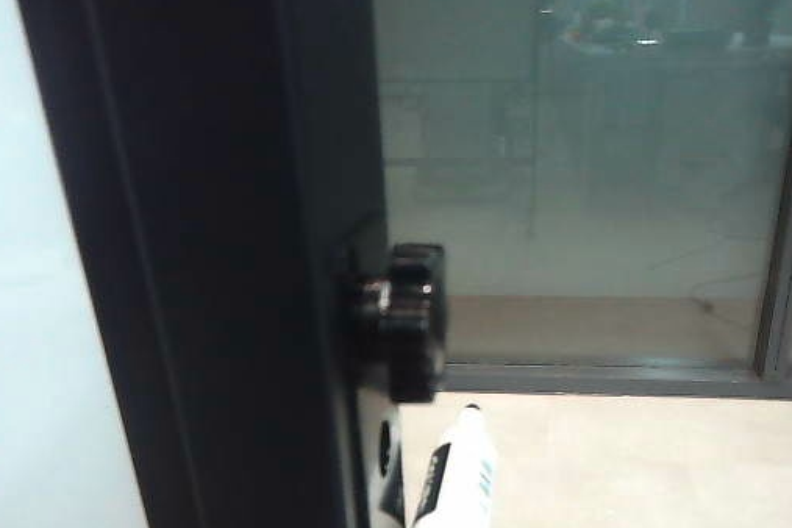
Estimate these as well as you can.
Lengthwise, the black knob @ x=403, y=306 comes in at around 2.2 centimetres.
